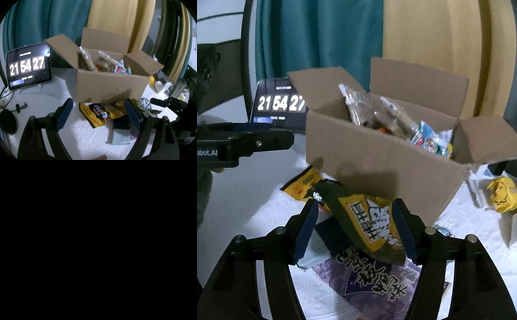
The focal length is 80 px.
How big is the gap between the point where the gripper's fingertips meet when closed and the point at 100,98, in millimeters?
108

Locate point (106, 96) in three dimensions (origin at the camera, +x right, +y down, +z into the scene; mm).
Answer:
(26, 54, 234)

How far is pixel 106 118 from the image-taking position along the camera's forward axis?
18.9 centimetres

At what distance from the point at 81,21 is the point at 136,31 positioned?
0.326 metres

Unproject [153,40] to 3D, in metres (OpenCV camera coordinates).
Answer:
(0.881, -0.615, 0.850)

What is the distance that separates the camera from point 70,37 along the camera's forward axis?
1.110 ft

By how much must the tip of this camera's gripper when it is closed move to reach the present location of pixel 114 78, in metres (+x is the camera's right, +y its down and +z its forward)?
(0.044, -0.038, 0.069)

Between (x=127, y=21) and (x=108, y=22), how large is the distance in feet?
0.337

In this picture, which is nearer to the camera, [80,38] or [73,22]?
[73,22]

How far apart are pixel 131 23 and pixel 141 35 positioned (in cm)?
9.8

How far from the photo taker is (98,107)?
0.236 m

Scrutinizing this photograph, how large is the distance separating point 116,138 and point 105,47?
40.4 cm

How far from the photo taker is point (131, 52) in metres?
0.441

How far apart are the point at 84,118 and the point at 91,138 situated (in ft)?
0.211

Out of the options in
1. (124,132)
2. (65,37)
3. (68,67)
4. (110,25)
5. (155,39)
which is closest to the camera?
(124,132)

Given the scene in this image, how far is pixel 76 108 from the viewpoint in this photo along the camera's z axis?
0.228 meters

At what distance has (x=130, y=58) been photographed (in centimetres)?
37.5

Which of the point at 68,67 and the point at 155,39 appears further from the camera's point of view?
the point at 155,39

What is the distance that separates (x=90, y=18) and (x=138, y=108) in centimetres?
39.6

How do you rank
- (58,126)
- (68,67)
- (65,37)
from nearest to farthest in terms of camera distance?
(58,126) → (65,37) → (68,67)

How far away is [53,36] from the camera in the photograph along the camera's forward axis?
0.177 meters

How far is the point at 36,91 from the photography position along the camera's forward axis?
226 millimetres

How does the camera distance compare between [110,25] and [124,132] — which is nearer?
[124,132]

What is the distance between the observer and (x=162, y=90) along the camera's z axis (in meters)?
0.371

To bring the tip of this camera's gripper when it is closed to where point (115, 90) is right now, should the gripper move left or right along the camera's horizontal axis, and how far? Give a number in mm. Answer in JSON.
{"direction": "right", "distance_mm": 55}

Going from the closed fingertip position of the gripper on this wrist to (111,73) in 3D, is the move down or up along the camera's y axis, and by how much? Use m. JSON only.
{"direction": "up", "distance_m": 0.049}

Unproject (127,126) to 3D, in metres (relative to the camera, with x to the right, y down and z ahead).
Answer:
(0.090, 0.143, 0.186)
